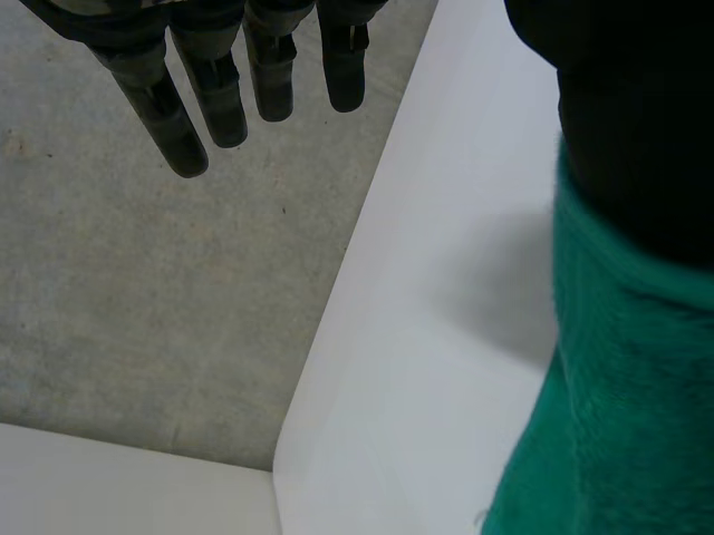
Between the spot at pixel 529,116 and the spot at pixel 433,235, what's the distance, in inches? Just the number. 4.9
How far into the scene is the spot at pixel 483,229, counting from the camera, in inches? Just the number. 12.7
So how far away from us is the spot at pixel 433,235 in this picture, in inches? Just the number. 15.4
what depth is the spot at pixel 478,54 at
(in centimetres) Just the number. 43.2
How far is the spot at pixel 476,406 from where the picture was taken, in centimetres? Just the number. 26.4
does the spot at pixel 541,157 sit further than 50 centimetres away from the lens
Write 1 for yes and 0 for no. 0
